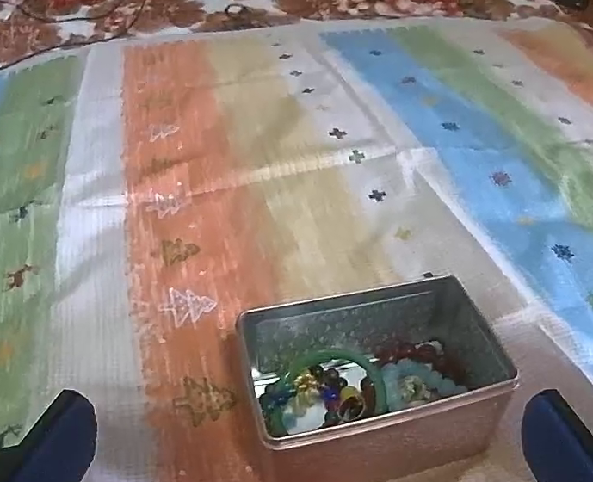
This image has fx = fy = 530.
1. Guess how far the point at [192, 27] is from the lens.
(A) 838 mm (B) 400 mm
A
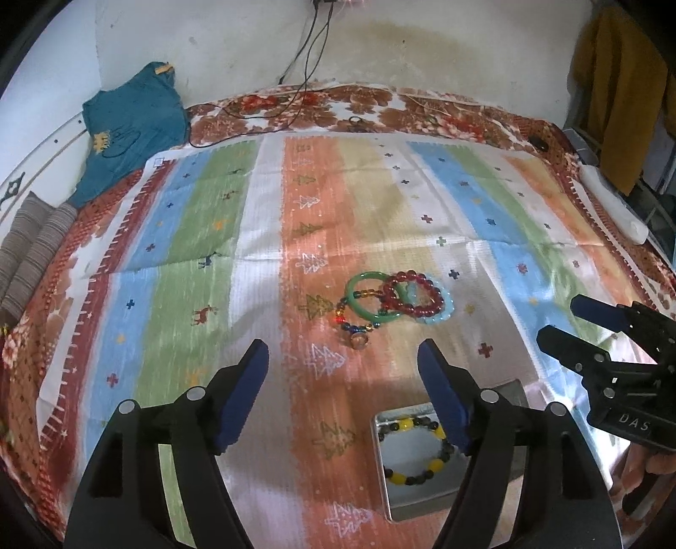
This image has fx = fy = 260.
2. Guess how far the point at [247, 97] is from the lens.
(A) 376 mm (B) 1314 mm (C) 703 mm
C
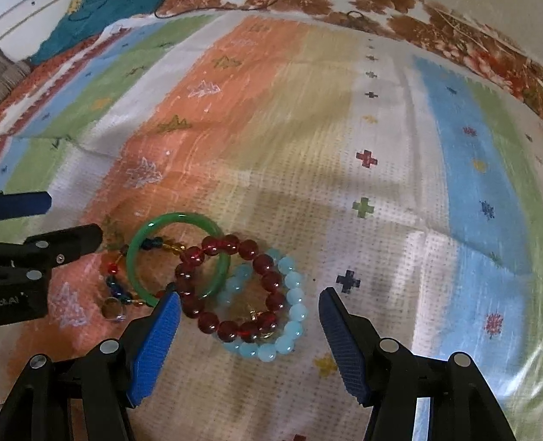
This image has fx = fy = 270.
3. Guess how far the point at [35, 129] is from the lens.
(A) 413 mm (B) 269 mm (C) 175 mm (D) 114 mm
B
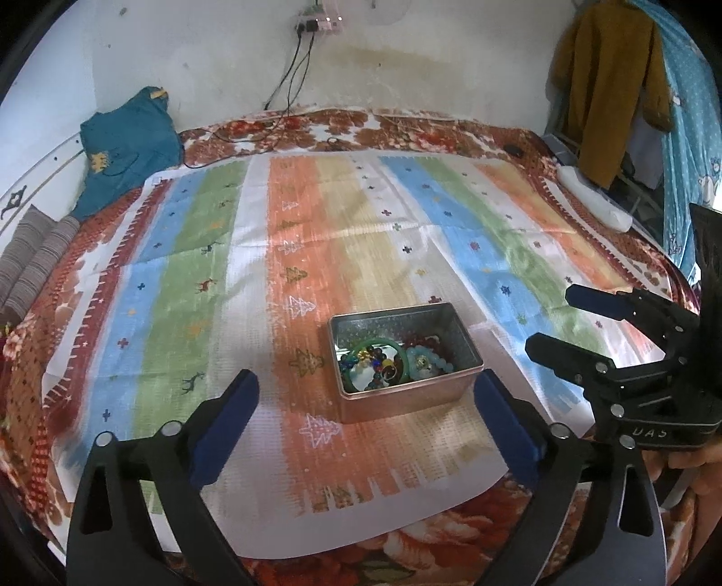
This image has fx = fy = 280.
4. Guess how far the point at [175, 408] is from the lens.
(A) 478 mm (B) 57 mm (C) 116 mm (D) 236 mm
D
